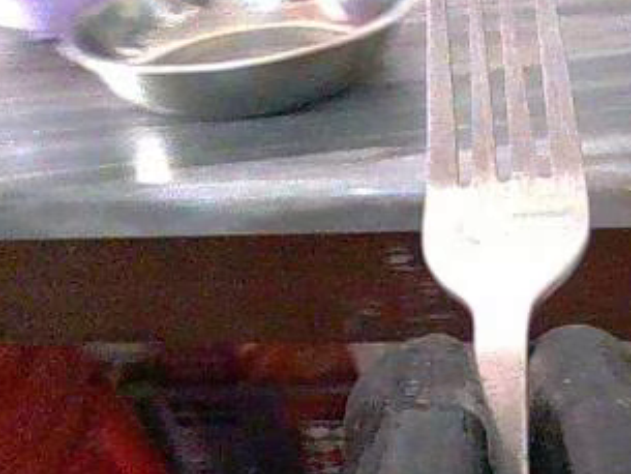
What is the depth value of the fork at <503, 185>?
119 mm.
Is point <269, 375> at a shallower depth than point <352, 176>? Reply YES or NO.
NO.
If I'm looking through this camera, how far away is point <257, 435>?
1004 mm.
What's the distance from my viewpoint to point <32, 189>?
306 mm.
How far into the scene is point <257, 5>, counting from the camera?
381 mm.
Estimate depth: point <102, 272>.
315 mm.
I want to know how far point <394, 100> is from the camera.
323 mm.
